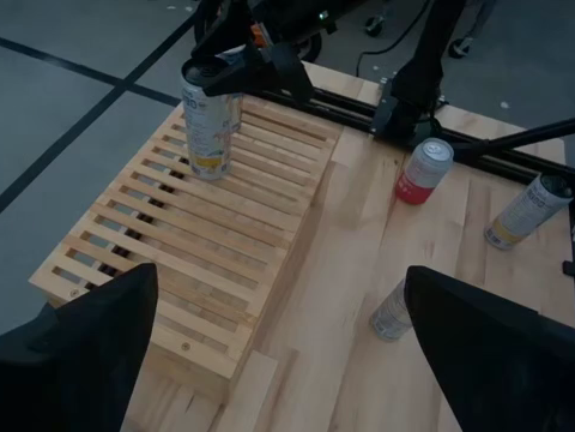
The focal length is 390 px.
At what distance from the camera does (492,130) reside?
0.923m

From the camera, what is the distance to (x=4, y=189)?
1.591 m

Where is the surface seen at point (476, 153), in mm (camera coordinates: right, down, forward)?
(388, -130, 835)

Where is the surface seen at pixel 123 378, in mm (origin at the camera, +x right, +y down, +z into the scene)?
(-35, 35, 81)

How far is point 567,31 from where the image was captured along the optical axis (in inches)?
118.99

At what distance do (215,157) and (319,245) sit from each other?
27.4cm

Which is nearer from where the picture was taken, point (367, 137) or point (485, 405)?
point (485, 405)

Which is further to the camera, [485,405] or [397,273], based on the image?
[397,273]

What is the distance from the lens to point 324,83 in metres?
0.948

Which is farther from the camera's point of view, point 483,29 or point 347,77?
point 483,29

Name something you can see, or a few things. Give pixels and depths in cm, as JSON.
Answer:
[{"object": "silver can", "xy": [209, 132], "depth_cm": 45.8}]

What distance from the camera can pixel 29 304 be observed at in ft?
4.354

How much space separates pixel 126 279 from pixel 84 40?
107.15 inches

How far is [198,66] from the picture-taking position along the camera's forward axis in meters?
0.419

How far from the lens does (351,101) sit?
90.8 cm

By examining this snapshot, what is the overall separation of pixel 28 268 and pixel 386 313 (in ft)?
4.647

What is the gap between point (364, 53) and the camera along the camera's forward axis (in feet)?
8.282

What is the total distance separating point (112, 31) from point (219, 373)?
8.510 feet
